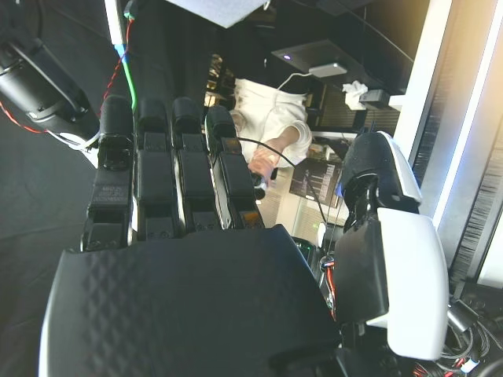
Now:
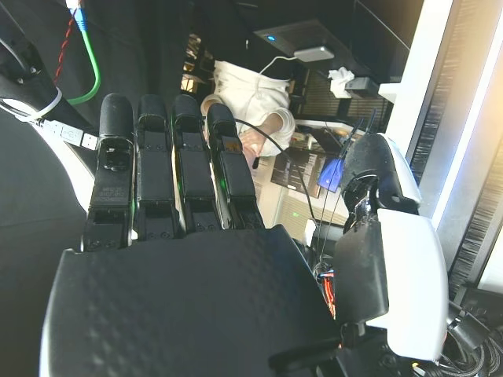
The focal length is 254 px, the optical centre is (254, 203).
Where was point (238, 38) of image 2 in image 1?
[257, 58]
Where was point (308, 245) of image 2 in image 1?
[319, 246]
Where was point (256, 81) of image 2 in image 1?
[274, 96]
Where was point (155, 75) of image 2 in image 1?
[181, 93]
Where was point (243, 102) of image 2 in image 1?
[261, 116]
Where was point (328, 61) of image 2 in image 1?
[341, 76]
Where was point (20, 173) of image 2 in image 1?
[63, 180]
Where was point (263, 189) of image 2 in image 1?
[282, 200]
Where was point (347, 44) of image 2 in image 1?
[359, 60]
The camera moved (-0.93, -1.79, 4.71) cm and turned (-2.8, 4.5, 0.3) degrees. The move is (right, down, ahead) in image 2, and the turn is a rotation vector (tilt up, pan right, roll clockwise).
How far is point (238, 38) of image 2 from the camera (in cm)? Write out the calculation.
Match in image 1: (257, 58)
Lens distortion: small
Corrected for the turn = (257, 58) rotated by (2.8, -4.5, -0.3) degrees = (236, 41)
Disparity in y = 41 - 38 = 3 px, too small to triangulate
Estimated depth ~ 101.9 cm
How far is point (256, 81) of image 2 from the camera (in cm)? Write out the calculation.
Match in image 1: (274, 96)
Lens distortion: small
Corrected for the turn = (274, 96) rotated by (2.8, -4.5, -0.3) degrees = (254, 81)
Disparity in x = 254 - 256 = -2 px, too small to triangulate
Estimated depth ~ 116.1 cm
